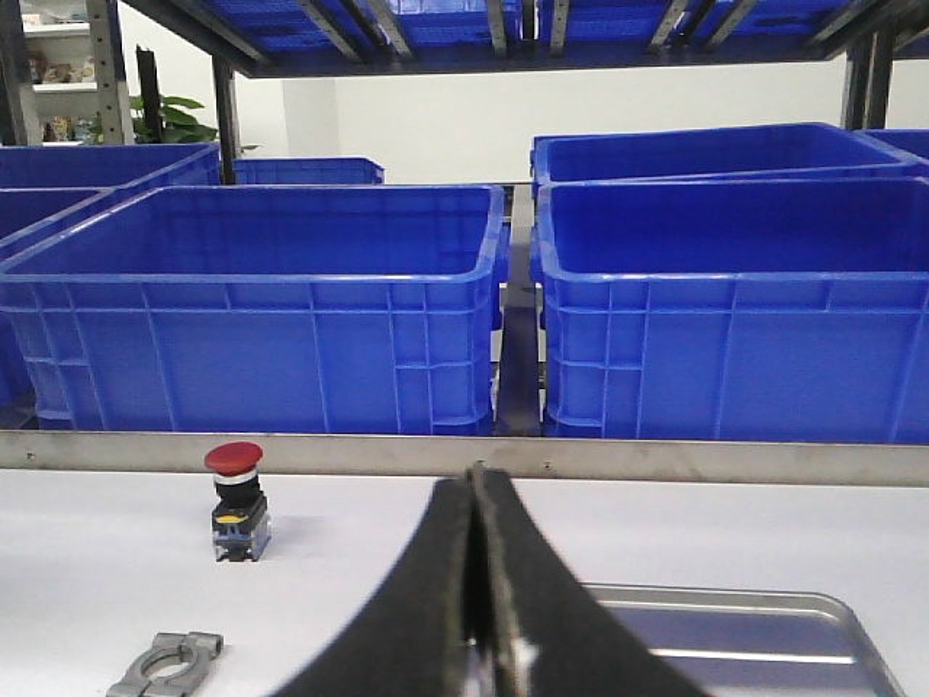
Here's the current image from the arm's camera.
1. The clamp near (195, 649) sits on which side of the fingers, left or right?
From the hand's current position, the clamp near (195, 649) is to the left.
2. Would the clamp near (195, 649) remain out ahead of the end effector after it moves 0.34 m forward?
nope
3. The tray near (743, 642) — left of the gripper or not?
nope
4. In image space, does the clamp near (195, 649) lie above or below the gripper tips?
The clamp near (195, 649) appears below the gripper tips in the photo.
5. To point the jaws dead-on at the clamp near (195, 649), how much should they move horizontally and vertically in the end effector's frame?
In the gripper frame, pointing the fingers straight at the clamp near (195, 649) calls for a shift of 152 mm left and 236 mm down.
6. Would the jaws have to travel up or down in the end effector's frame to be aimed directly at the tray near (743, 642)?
In gripper coordinates, pointing straight at the tray near (743, 642) requires the gripper to move down.
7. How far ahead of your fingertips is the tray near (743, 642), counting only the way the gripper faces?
Only counting the approach direction, the tray near (743, 642) is forward of the fingertip plane by 223 mm.
